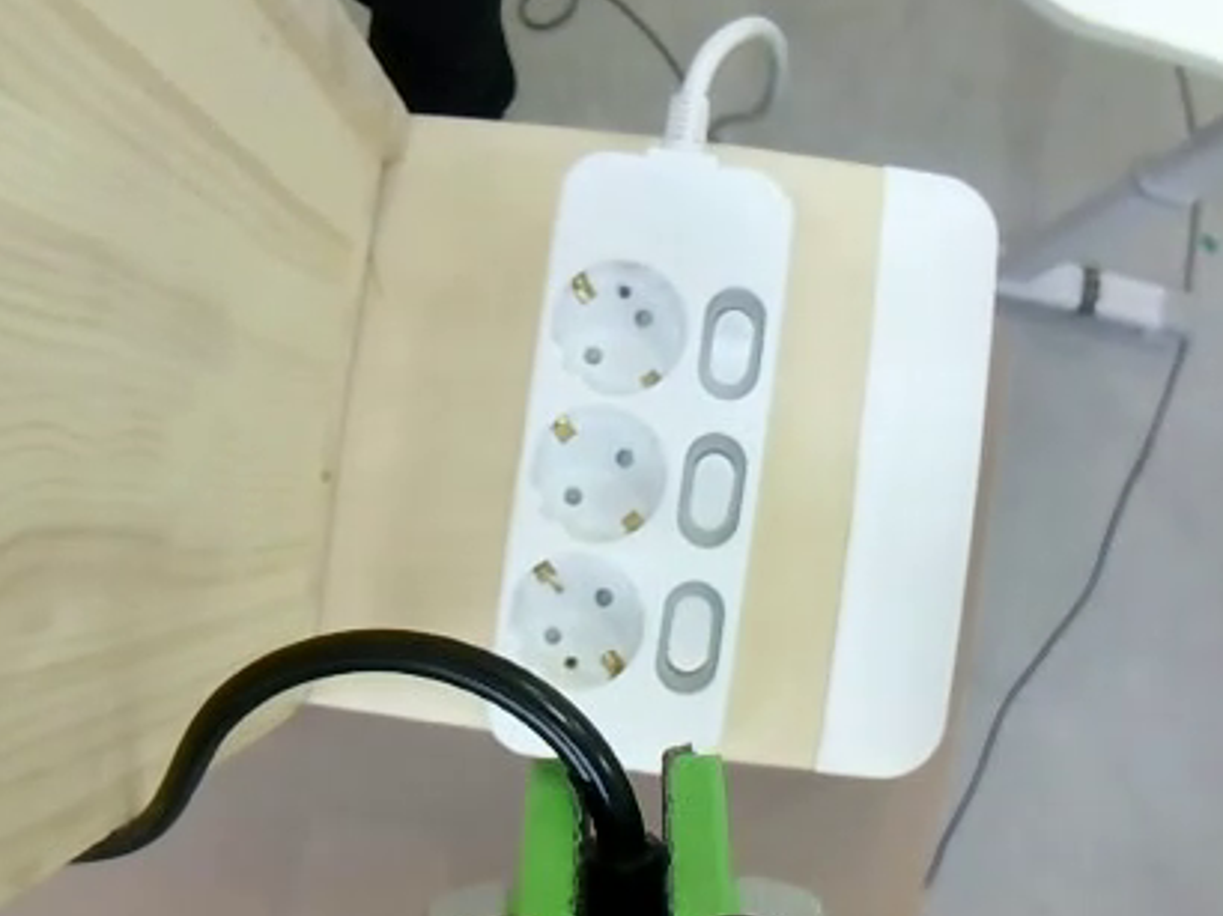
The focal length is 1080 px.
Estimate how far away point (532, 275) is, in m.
0.344
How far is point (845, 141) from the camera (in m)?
1.240
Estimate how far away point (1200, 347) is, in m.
1.242
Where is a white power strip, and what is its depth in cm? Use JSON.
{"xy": [651, 371], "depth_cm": 30.3}
